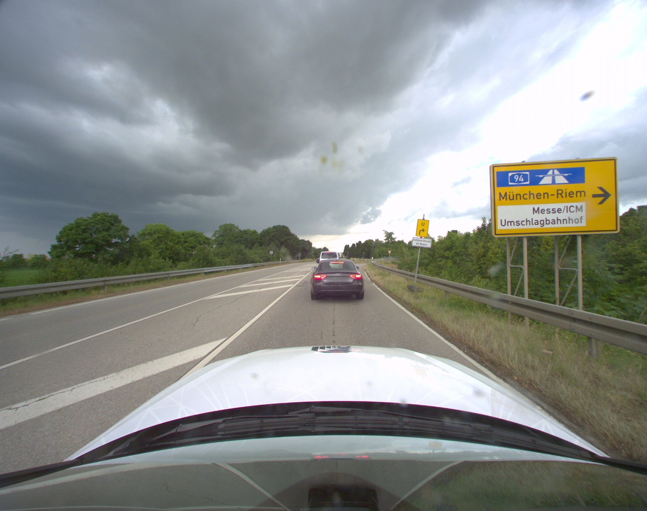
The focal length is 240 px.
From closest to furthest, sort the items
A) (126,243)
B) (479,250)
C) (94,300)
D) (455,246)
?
1. (94,300)
2. (479,250)
3. (455,246)
4. (126,243)

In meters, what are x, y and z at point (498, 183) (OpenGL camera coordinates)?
(3.54, 1.45, -5.01)

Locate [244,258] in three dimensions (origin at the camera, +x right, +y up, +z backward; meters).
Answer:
(-10.99, -0.56, -31.94)

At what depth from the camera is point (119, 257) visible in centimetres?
4077

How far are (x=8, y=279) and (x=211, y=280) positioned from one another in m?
8.04

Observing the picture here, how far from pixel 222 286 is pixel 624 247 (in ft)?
62.1

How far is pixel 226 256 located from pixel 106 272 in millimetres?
14824

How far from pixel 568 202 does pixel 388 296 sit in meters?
5.41

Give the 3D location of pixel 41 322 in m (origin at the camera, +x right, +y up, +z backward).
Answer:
(-6.88, -1.62, -5.80)

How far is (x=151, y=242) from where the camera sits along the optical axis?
44589mm

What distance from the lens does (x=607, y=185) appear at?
487 cm

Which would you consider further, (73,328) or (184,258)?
(184,258)

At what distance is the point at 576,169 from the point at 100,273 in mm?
19490

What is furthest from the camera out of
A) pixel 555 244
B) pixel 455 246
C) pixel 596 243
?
pixel 455 246

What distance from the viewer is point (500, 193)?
5.04 meters

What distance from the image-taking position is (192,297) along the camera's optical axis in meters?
9.33

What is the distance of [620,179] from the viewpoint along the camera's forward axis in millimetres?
4677

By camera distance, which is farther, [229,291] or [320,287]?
[229,291]

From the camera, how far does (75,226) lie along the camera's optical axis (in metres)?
32.2

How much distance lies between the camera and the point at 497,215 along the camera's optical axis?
16.5 feet

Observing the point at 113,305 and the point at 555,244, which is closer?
the point at 113,305

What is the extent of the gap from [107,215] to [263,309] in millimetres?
44247

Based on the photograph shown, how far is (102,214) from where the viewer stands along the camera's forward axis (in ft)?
118
